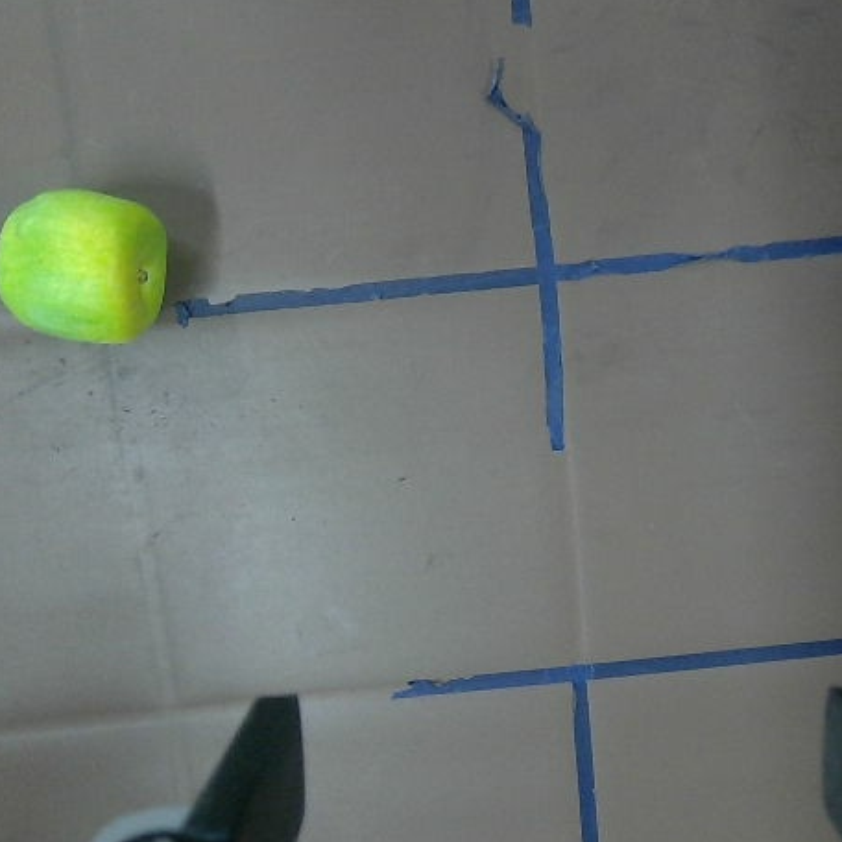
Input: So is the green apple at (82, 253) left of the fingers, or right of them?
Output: Left
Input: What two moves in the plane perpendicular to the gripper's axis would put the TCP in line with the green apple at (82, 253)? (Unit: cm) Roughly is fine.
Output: Left 21 centimeters, up 11 centimeters
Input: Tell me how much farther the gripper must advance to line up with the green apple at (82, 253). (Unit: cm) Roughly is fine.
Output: About 26 centimeters
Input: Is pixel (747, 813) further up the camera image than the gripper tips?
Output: No
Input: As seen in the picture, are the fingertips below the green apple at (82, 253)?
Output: Yes
